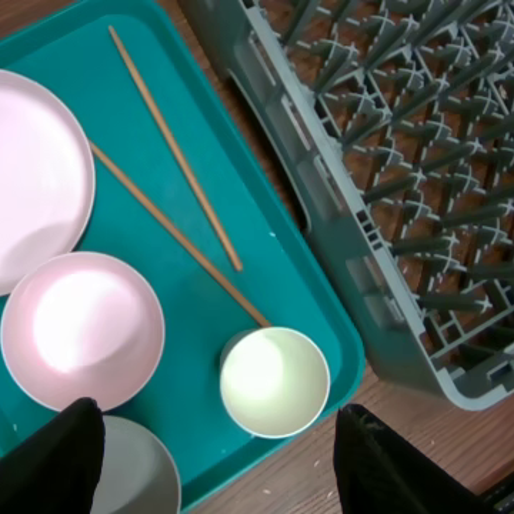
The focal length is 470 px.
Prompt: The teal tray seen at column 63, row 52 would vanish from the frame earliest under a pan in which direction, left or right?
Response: right

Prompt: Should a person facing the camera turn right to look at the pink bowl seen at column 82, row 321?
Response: yes

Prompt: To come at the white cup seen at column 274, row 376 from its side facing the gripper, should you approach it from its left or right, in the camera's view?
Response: left

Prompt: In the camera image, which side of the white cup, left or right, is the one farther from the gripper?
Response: right

